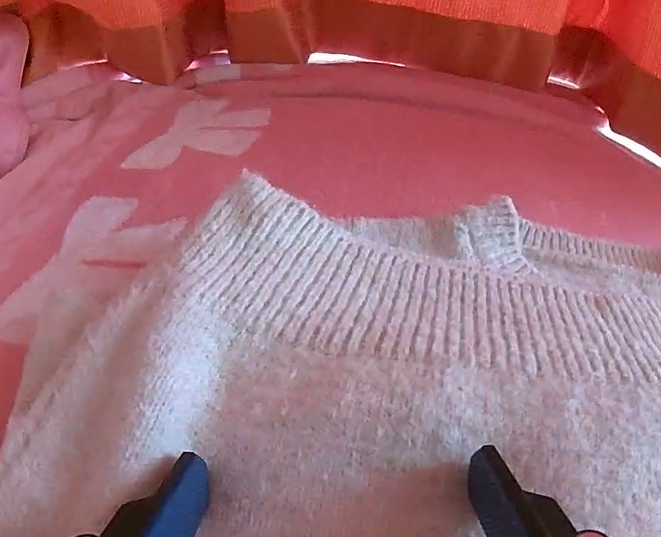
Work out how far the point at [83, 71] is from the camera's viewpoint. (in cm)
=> 31.6 cm
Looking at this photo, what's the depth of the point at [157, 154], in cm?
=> 27.9 cm
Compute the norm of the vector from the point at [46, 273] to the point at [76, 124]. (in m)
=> 0.178 m
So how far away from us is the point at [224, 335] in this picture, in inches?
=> 5.5 in
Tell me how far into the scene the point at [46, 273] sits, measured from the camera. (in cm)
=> 20.1 cm
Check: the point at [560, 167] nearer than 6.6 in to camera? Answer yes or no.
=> No
